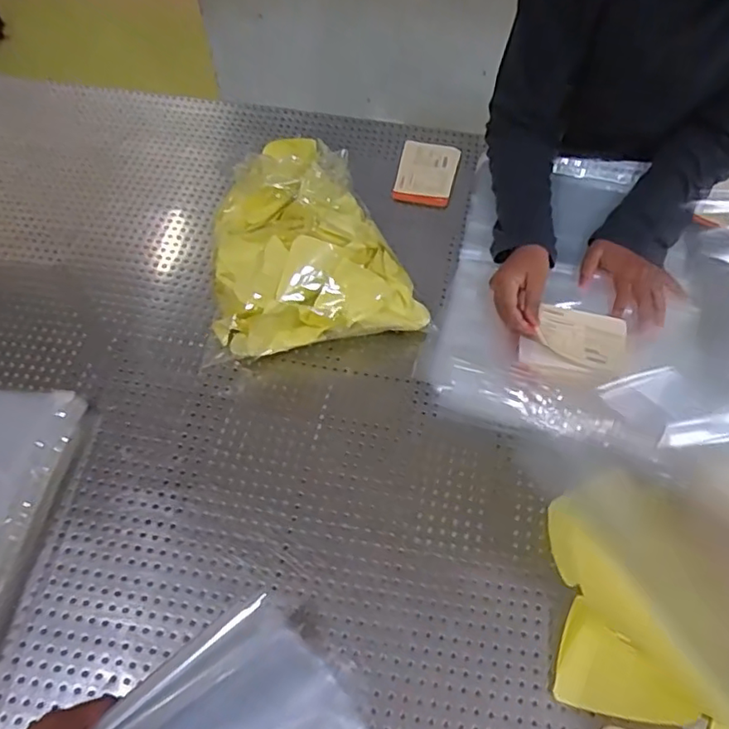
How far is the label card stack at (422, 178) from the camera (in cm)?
93.5
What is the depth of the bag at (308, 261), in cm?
77.4
